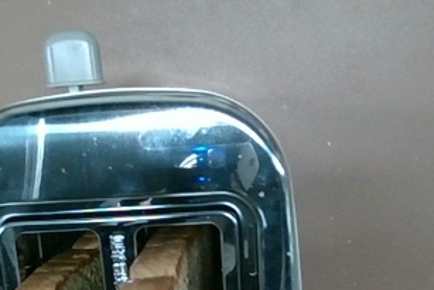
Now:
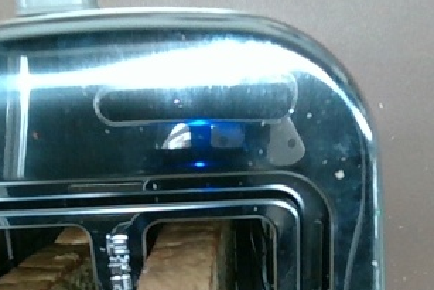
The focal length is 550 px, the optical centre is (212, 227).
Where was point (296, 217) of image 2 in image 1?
[234, 222]
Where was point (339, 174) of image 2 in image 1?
[261, 194]
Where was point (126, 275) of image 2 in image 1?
[123, 262]
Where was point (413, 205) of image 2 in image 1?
[359, 224]
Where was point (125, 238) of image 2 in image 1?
[122, 237]
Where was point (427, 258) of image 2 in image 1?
[373, 267]
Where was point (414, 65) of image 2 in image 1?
[355, 112]
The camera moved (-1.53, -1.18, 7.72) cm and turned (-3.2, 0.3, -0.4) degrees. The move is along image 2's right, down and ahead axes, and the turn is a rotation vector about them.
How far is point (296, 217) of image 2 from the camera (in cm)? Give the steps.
Same point in image 1: (234, 222)
Lens distortion: small
Without the rotation = (234, 222) rotated by (3.2, -0.3, 0.4) degrees = (231, 191)
Shift in x = 231 - 296 = -65 px
Pixels from centre = 231 - 212 = 19 px
Depth = (focal length * move right - pixels from centre * move ahead) / shift = (550 * (-1.53) - 19 * 7.72) / (-65) = (-841.5 - 146.68) / (-65) = -988.18 / (-65) = 15.2 cm
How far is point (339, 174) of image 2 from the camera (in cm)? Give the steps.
Same point in image 1: (261, 194)
Lens distortion: small
Without the rotation = (261, 194) rotated by (3.2, -0.3, 0.4) degrees = (259, 163)
Shift in x = 259 - 339 = -80 px
Pixels from centre = 259 - 212 = 47 px
Depth = (focal length * move right - pixels from centre * move ahead) / shift = (550 * (-1.53) - 47 * 7.72) / (-80) = (-841.5 - 362.84) / (-80) = -1204.34 / (-80) = 15.1 cm
